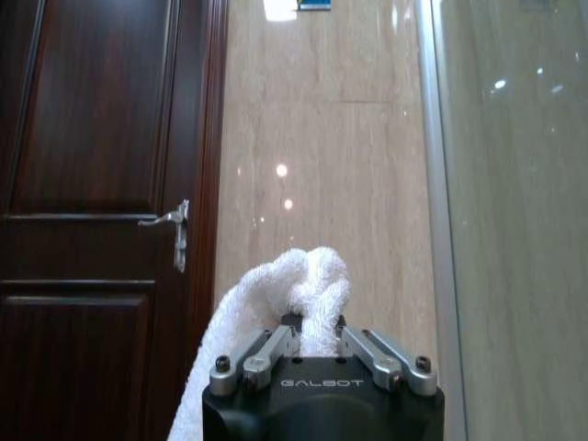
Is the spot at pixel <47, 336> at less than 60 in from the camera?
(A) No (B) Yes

B

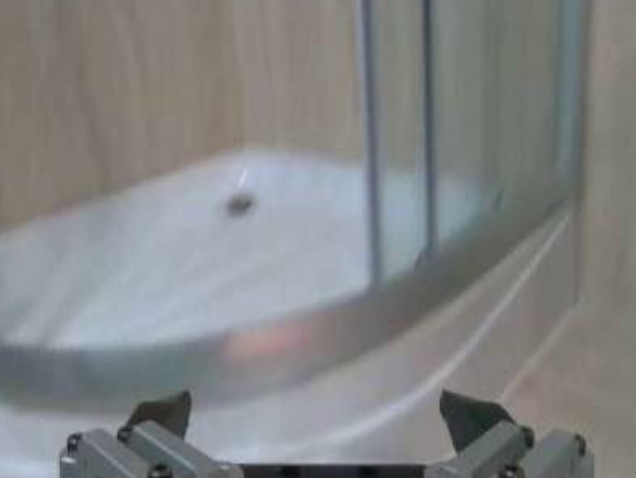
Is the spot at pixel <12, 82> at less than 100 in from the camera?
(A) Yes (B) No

A

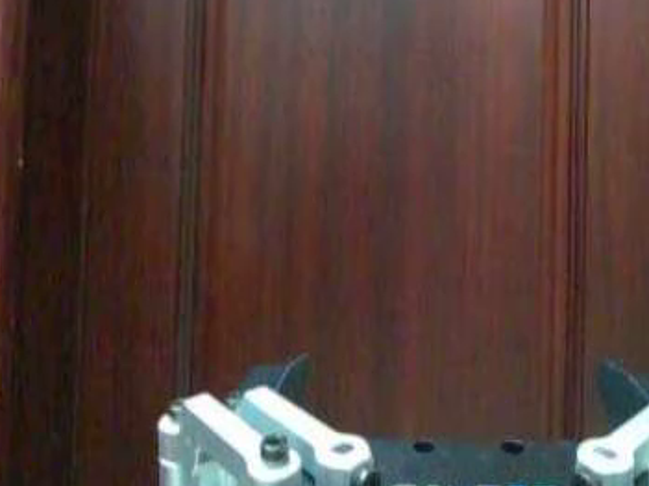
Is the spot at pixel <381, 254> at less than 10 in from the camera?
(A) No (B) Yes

A

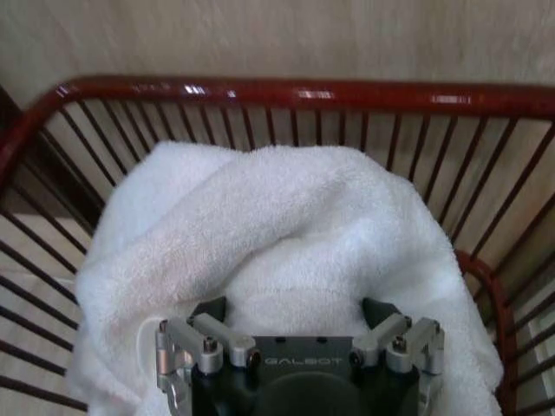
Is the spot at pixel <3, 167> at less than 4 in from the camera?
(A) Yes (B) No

B

